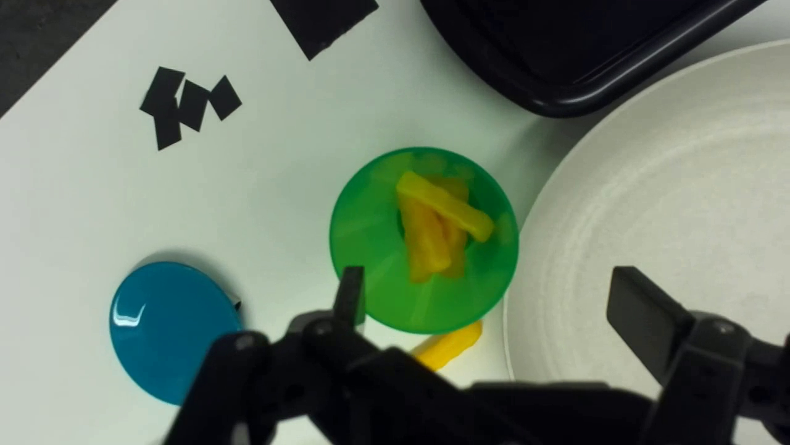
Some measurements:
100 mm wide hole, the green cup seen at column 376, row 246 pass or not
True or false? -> True
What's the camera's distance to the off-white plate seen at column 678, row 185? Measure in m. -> 0.229 m
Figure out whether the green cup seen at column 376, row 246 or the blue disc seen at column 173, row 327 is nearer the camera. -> The green cup
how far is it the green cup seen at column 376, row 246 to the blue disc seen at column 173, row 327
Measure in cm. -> 16.4 cm
